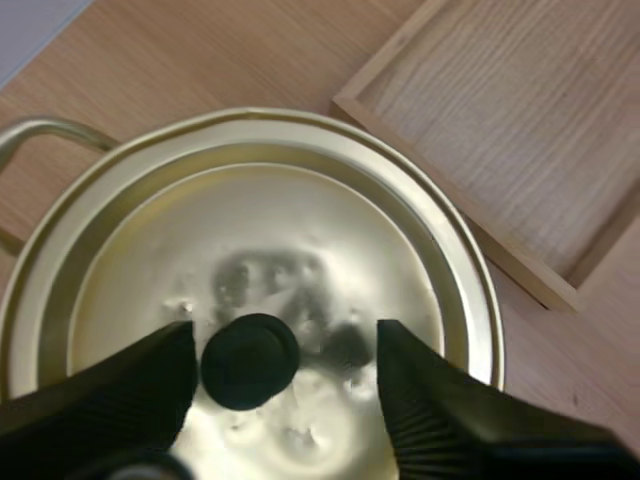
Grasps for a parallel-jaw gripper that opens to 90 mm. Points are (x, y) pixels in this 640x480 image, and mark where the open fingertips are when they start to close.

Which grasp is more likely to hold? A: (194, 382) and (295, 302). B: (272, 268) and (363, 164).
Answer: A

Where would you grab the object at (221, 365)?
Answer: [[184, 325], [329, 385]]

